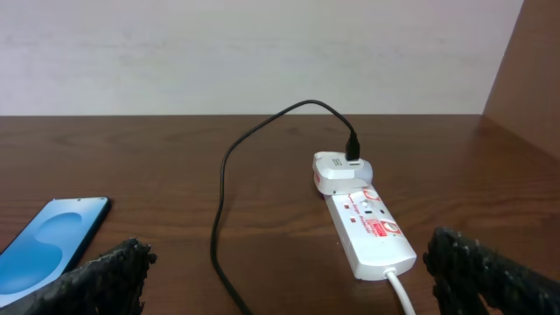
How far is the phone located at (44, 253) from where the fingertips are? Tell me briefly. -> The separation between the fingertips and the phone located at (44, 253) measures 30.1 centimetres.
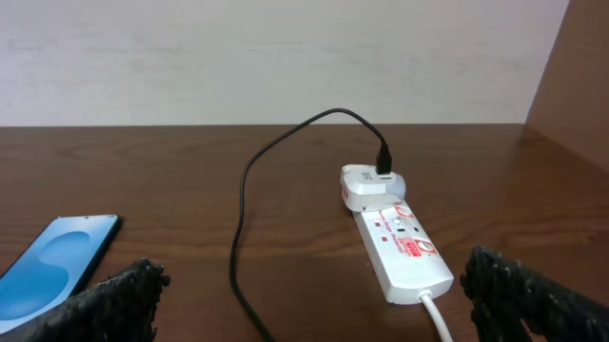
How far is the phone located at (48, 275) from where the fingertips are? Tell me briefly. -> The separation between the fingertips and the phone located at (48, 275) measures 30.2 centimetres.
